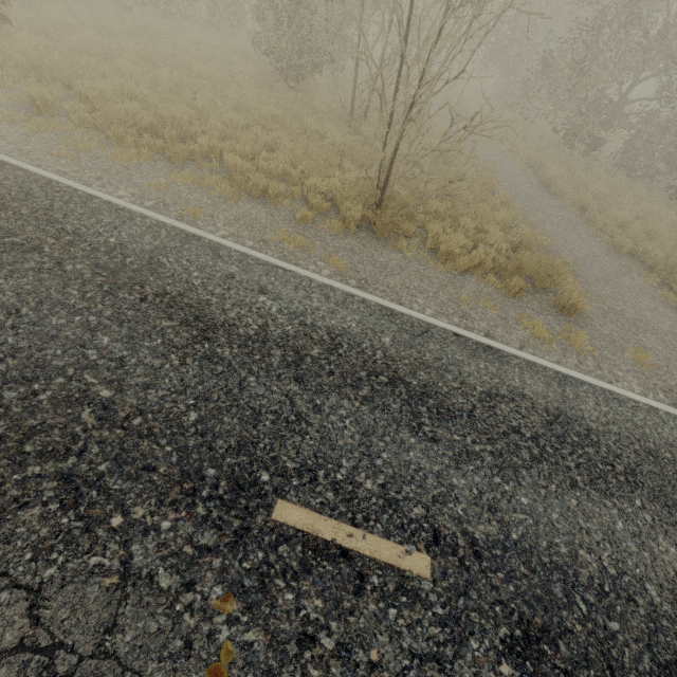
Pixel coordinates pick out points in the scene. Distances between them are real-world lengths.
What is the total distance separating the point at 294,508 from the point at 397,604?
3.76 feet

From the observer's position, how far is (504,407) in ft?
15.3

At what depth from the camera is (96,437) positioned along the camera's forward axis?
3.10 meters

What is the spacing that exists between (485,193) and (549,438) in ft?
28.1

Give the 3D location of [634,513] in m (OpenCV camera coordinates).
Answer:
(3.50, 2.07, 4.00)

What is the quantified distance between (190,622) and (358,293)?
451cm

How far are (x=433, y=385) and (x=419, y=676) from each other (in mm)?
2888

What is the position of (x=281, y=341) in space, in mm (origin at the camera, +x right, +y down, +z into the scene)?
(-746, 35, 4461)

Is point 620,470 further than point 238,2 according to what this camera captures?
No

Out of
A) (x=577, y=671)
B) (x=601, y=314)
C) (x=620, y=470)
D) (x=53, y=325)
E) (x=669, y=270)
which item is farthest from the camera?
(x=669, y=270)

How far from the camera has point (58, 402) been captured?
3.22 meters

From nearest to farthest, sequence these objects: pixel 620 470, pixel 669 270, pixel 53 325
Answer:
1. pixel 53 325
2. pixel 620 470
3. pixel 669 270

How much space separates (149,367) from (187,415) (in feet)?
2.46

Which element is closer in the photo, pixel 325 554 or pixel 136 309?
pixel 325 554

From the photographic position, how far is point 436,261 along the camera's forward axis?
739 centimetres

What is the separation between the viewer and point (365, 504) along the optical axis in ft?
10.8

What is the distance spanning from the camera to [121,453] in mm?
3059

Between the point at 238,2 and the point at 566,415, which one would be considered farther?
the point at 238,2

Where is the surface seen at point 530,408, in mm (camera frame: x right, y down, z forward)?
(2719, 996, 4793)

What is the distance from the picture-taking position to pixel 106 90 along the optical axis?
315 inches

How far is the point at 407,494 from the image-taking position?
11.4ft

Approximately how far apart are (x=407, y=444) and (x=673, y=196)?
20605 mm

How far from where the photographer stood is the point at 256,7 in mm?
12570
